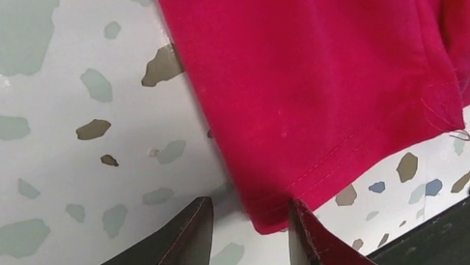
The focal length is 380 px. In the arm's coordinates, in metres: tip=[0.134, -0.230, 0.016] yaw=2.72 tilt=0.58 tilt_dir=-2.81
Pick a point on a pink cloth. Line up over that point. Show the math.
Pink cloth: at (337, 32)
Spot straight below the gripper: (245, 200)
Gap right in the image ≈ 0.039 m
Gap up in the image ≈ 0.062 m
Image right, in the arm's axes = (cos(yaw), sin(yaw)) = (cos(2.72), sin(2.72)) = (-0.912, 0.409)
Image up, in the arm's axes = (-sin(yaw), cos(yaw)) = (-0.409, -0.912)
Move = gap right × image right + gap up × image up = 0.039 × (-0.912, 0.409) + 0.062 × (-0.409, -0.912) = (-0.061, -0.041) m
Goal = tip + move = (0.134, -0.230) + (-0.061, -0.041) = (0.073, -0.271) m
Distance to move = √((-0.061)² + (-0.041)²) = 0.073 m
Lined up already (within 0.02 m)? 0.073 ≥ 0.02, so no
